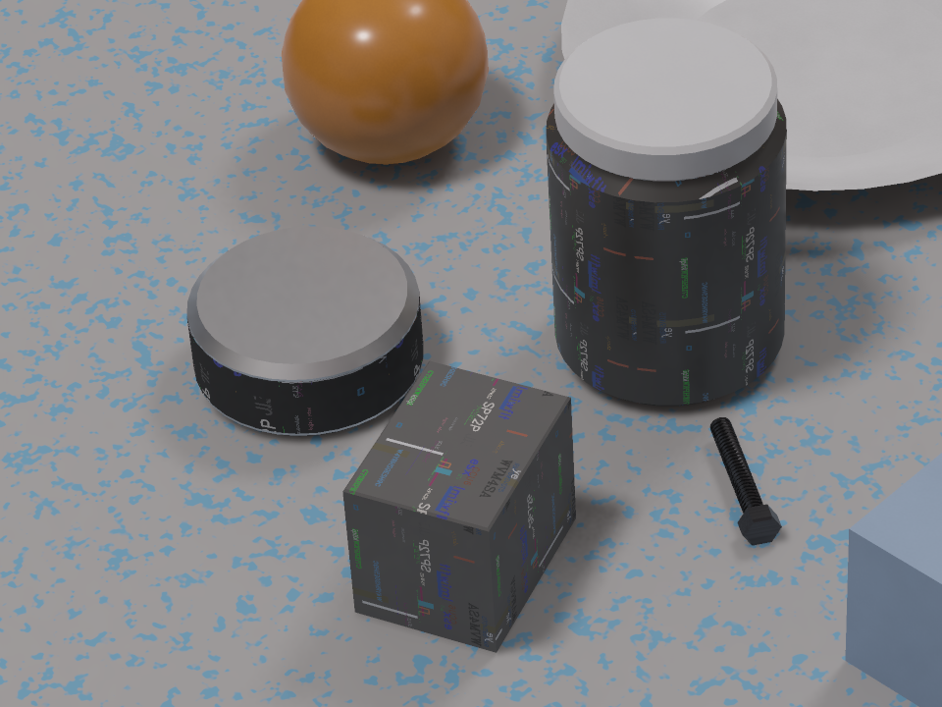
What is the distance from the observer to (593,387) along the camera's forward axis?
4.325 ft

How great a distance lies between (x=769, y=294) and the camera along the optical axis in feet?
4.23

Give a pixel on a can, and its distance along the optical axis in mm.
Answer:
(305, 331), 1296 mm

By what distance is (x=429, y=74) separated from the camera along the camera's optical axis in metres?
1.38

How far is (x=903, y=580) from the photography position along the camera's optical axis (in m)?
1.16

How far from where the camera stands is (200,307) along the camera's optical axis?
130.9cm

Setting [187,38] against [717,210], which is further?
[187,38]

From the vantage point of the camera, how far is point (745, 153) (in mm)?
1240

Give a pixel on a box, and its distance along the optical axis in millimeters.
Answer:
(461, 505), 1190 millimeters

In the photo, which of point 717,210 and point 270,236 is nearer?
point 717,210

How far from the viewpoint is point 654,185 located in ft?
4.06

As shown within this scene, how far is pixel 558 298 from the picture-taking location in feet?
4.28

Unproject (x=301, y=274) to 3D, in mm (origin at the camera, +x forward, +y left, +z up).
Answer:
(1320, 62, 29)

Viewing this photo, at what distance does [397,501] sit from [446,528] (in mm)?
19

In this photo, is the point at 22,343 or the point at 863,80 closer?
the point at 22,343

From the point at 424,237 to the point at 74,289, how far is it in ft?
0.45

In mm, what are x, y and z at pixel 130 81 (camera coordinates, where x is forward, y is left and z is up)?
(1471, 139, 111)

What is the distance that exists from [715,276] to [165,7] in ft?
1.14

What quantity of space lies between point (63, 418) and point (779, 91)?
323 millimetres
